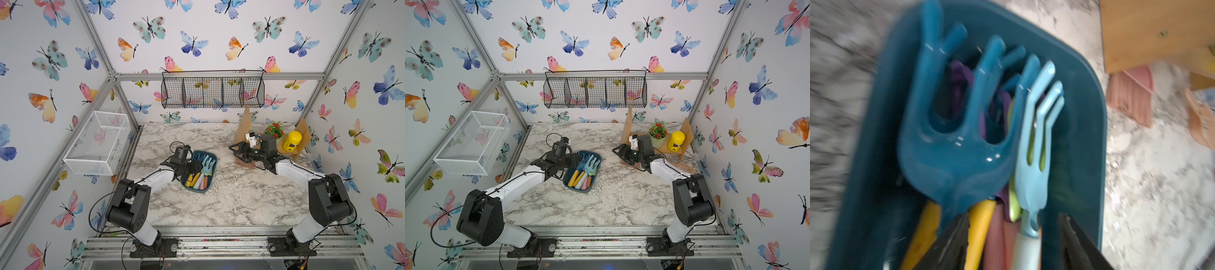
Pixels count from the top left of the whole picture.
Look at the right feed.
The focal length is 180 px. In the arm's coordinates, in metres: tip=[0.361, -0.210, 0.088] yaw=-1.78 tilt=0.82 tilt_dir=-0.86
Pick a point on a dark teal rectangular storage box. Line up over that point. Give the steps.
Dark teal rectangular storage box: pixel (1085, 139)
Going straight down, the gripper lands at: (966, 193)
Offset right in the picture ≈ 0.095 m
Offset up in the picture ≈ 0.046 m
Picture right, in the arm's axes = (cos(yaw), sin(yaw)) = (cos(-1.78), sin(-1.78)) = (-0.208, -0.978)
Picture up, in the arm's axes = (-sin(yaw), cos(yaw)) = (0.978, -0.208)
Move = offset right * picture right + offset up * picture up = 0.095 * (-0.208, -0.978) + 0.046 * (0.978, -0.208) = (0.025, -0.102) m
New position = tip + move = (0.361, -0.210) + (0.025, -0.102) = (0.386, -0.312) m
Length of the move = sqrt(0.025^2 + (-0.102)^2) = 0.105 m
Lined up to begin with (within 0.02 m)? 0.105 >= 0.02, so no
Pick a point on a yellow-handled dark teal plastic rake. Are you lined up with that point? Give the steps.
Yellow-handled dark teal plastic rake: pixel (949, 163)
Going straight down, the gripper lands at: (966, 193)
Offset right in the picture ≈ -0.030 m
Offset up in the picture ≈ 0.028 m
Picture right, in the arm's axes = (cos(yaw), sin(yaw)) = (cos(-1.78), sin(-1.78)) = (-0.208, -0.978)
Picture up, in the arm's axes = (-sin(yaw), cos(yaw)) = (0.978, -0.208)
Move = offset right * picture right + offset up * picture up = -0.030 * (-0.208, -0.978) + 0.028 * (0.978, -0.208) = (0.034, 0.024) m
New position = tip + move = (0.361, -0.210) + (0.034, 0.024) = (0.395, -0.186) m
Length of the move = sqrt(0.034^2 + 0.024^2) = 0.042 m
Lined up (within 0.02 m)? 0.042 >= 0.02, so no
